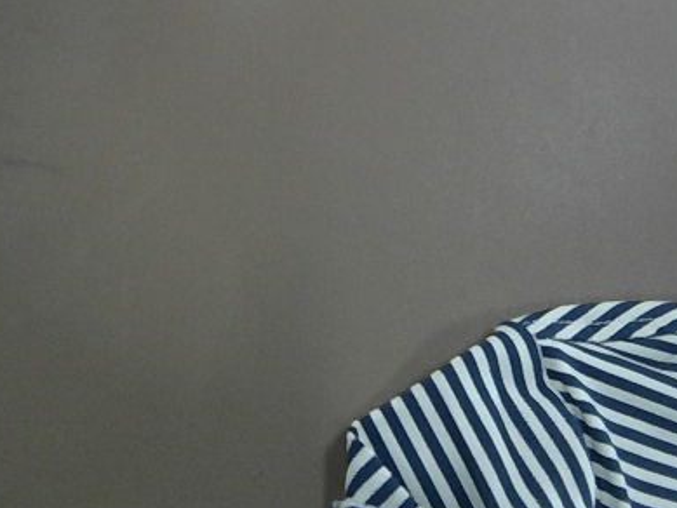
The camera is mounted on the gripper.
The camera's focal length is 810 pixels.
The point at (516, 244) or the point at (623, 65): which one is farther away from the camera?
The point at (623, 65) is the more distant one.
Distance, the point at (623, 65) to the point at (420, 16)? Give it in centimetres. A rough figure will do.
Looks like 8 centimetres.
what depth is the point at (420, 16) at
Give it in centimetres. A rough figure will do.
Maybe 27 centimetres.
Which would the camera see as farther away: the point at (561, 63) or the point at (2, 247)?
The point at (561, 63).
Would you say the point at (547, 110) lies more than 12 centimetres from where the camera is? Return a boolean.
True
Let me know the depth of the point at (117, 474). Give it in centimetres. A rough figure will do.
19 centimetres or so.
Give an estimate of the distance between the point at (516, 244) and the point at (2, 247). Give it in centimetres. A rough figure will do.
Just about 14 centimetres.
